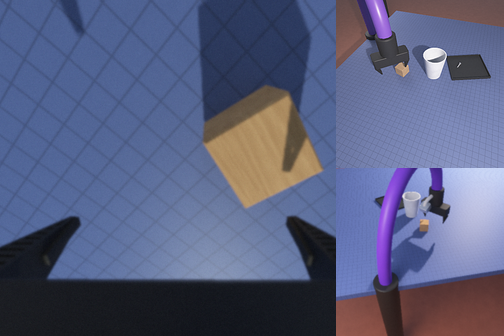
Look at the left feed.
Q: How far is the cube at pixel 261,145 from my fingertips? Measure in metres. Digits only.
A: 0.048
